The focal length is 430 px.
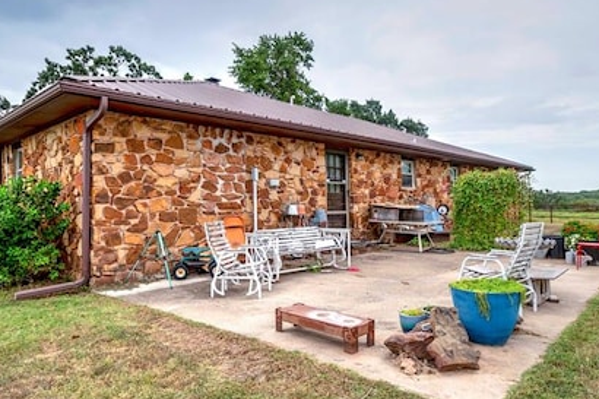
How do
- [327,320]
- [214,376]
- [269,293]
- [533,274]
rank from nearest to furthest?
[214,376] → [327,320] → [533,274] → [269,293]

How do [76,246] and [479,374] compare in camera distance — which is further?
[76,246]

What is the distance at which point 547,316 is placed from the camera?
4.34m

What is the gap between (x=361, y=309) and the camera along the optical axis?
15.1ft

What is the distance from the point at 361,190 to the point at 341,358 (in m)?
7.29

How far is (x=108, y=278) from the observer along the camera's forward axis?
233 inches

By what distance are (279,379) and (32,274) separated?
195 inches

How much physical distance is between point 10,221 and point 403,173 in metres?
9.23

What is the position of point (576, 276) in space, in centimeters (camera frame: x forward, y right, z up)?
(651, 413, -114)

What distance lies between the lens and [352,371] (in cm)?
294

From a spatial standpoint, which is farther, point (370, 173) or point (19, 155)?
point (370, 173)

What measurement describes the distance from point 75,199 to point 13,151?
398 centimetres

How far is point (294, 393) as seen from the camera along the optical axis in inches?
104

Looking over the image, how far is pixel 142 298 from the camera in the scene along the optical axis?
5196 millimetres

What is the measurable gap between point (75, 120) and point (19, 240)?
73.4 inches

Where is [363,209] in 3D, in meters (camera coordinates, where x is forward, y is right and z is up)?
(10.28, 1.52, -0.22)

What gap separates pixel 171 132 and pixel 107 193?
1.36 metres

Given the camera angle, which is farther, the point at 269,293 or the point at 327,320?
the point at 269,293

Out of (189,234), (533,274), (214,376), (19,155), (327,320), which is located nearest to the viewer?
(214,376)

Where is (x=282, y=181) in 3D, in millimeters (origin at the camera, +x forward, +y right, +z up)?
(8333, -334, 365)

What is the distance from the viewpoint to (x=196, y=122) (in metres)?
6.78

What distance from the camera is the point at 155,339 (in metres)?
3.68

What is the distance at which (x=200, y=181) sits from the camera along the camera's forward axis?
6.95 m
